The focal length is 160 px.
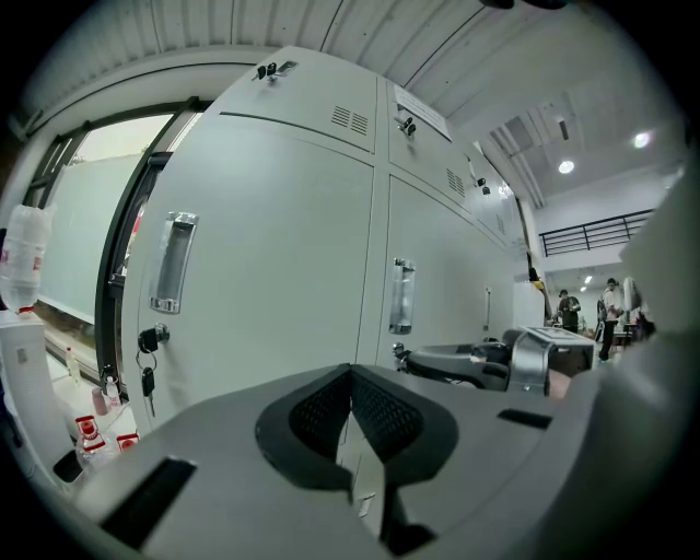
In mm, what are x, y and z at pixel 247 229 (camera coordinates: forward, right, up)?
(159, -110, 58)

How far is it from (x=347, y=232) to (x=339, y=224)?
0.045ft

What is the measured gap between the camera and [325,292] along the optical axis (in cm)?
18.8

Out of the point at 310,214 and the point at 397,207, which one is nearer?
the point at 310,214

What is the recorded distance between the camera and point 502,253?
422 millimetres

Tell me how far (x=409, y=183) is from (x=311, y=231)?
21.1 centimetres

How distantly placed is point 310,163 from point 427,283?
0.826 feet

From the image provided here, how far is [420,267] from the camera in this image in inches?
9.91

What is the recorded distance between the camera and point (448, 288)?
0.278 metres

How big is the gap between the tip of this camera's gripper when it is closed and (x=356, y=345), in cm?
9.1

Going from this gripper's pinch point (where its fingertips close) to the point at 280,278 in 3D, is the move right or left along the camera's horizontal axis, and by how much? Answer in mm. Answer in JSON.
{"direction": "left", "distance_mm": 82}

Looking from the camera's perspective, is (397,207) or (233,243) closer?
(233,243)

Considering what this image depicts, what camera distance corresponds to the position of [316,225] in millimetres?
190

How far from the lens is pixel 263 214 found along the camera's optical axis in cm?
16.6

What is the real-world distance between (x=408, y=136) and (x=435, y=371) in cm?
44.7

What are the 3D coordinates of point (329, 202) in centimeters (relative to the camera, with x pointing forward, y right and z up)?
(20.0, -2.5, 10.2)

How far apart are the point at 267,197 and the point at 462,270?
36.2 cm

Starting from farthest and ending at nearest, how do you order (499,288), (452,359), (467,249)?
(499,288)
(467,249)
(452,359)

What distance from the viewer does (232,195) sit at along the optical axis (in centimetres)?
15.3

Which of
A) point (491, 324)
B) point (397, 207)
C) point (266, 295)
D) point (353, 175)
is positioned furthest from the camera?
point (491, 324)

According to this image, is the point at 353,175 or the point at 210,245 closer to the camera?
the point at 210,245

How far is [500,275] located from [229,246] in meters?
0.632

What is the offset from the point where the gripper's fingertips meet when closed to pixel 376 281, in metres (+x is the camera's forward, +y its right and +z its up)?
(0.107, 0.029, 0.054)

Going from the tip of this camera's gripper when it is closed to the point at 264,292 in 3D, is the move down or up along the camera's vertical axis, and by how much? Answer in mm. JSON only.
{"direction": "up", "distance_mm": 43}

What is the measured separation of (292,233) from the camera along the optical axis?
179 mm

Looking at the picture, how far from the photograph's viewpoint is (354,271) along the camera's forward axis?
205 mm

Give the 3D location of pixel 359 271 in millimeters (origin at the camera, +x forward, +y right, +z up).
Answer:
(208, 13, 13)
